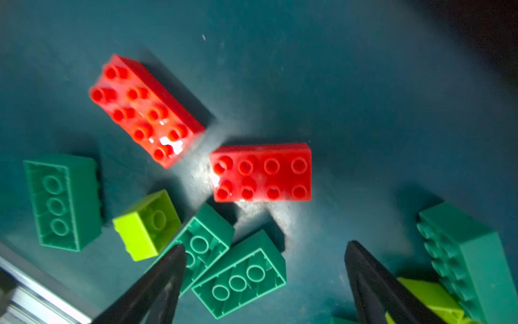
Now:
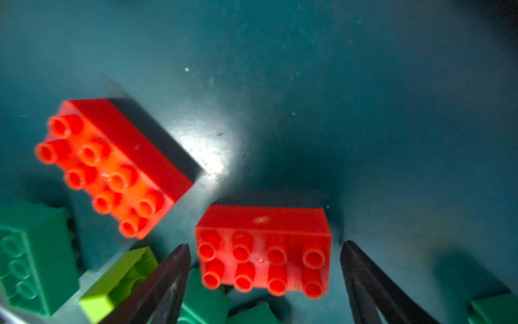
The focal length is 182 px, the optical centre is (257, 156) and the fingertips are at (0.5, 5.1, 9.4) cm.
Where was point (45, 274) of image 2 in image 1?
[79, 211]
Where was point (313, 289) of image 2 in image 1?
[299, 193]
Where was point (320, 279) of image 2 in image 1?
[304, 183]
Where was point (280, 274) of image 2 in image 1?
[275, 182]
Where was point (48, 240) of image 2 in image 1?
[83, 181]
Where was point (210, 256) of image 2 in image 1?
[222, 172]
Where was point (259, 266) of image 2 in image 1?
[259, 181]
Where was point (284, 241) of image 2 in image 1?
[277, 156]
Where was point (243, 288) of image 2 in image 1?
[247, 199]
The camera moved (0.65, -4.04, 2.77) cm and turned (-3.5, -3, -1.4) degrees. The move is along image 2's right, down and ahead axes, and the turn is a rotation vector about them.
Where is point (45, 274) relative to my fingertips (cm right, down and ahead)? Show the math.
Same point in image 1: (79, 211)
Lens distortion: small
With the camera's turn undone = (79, 211) rotated by (3.5, 3, 1.4) degrees = (98, 193)
Parallax in y = 193 - 274 = -81 px
Pixels from centre = 193 - 156 = 37 px
Depth = (focal length * move down - pixels from centre * move ahead) / parallax = (182 * (-4.04) - 37 * 2.77) / (-81) = (-735.28 - 102.49) / (-81) = -837.77 / (-81) = 10.3 cm
Right of the camera ≈ -12.0 cm
Down from the camera ≈ 6.2 cm
From the fingertips = (right, down, depth) - fingertips = (-12.0, 6.2, 10.3) - (0.5, 5.1, 9.4) = (-12.5, 1.1, 0.9) cm
Between the fingers? no
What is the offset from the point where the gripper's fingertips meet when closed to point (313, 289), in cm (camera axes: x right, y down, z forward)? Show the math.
Same point in image 1: (299, 193)
Lens distortion: small
With the camera's turn undone = (299, 193) rotated by (3.5, 3, 1.4) degrees = (308, 183)
Parallax in y = 183 - 289 = -106 px
Pixels from centre = 183 - 156 = 27 px
Depth = (focal length * move down - pixels from centre * move ahead) / parallax = (182 * (-4.04) - 27 * 2.77) / (-106) = (-735.28 - 74.79) / (-106) = -810.07 / (-106) = 7.6 cm
Right of the camera ≈ 2.4 cm
Down from the camera ≈ 5.2 cm
From the fingertips = (right, down, depth) - fingertips = (2.4, 5.2, 7.6) - (0.5, 5.1, 9.4) = (1.9, 0.1, -1.8) cm
Between the fingers? yes
